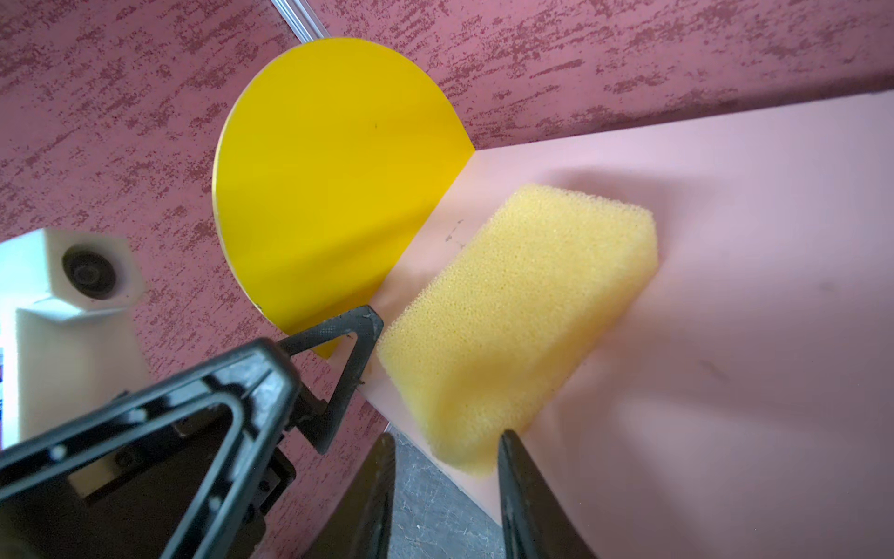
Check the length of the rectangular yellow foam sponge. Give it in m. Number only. 0.112
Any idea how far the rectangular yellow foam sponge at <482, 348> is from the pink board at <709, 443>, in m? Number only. 0.071
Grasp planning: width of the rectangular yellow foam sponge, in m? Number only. 0.070
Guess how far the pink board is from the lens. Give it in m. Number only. 0.091
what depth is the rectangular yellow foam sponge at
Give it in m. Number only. 0.120
